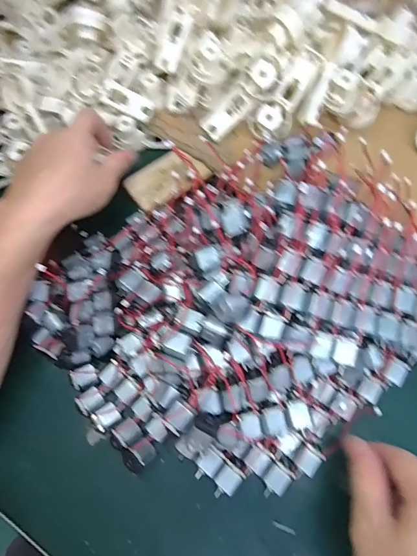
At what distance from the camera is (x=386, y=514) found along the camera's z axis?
0.226 meters

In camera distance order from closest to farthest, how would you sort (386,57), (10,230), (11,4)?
1. (10,230)
2. (386,57)
3. (11,4)

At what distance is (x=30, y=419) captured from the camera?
0.331m

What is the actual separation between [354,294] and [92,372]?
0.226 m

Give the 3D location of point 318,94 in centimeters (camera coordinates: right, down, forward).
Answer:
(10.6, -17.7, 36.6)

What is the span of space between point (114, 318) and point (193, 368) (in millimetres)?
80

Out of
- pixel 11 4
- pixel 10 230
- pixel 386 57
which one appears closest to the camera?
pixel 10 230

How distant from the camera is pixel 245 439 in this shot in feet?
0.943

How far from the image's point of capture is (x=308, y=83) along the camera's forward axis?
375mm

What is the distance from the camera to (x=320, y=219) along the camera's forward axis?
0.952 ft

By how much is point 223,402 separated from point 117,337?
10.8 cm

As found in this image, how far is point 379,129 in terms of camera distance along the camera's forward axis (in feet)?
1.363

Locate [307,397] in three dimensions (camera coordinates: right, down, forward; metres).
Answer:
(0.082, 0.098, 0.310)

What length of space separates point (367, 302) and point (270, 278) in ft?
0.258

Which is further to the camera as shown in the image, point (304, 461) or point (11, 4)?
point (11, 4)

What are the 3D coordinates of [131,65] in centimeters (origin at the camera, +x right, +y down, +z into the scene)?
(-8.1, -22.5, 40.2)

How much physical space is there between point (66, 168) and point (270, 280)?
0.612 feet

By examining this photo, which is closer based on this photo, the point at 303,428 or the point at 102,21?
the point at 303,428

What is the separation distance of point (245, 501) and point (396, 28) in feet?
1.489

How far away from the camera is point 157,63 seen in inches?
15.46

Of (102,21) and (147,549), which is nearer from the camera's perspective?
(147,549)

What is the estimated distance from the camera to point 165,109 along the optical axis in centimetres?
41.0

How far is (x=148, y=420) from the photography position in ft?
1.019
